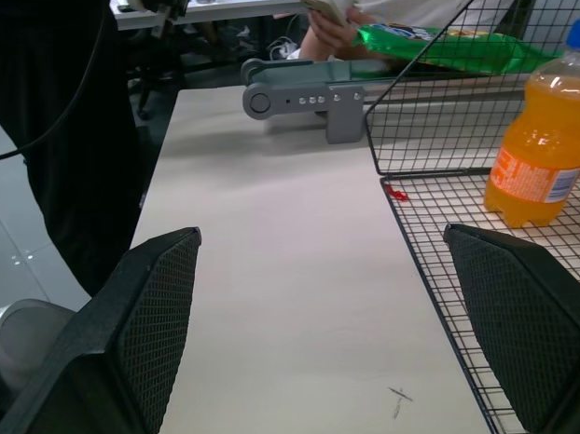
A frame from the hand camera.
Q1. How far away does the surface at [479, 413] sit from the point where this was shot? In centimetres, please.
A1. 19.9 cm or so.

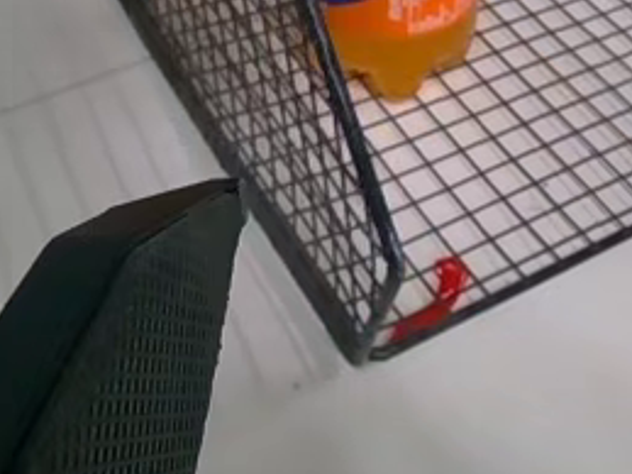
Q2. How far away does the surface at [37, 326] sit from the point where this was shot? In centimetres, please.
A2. 7.5 cm or so.

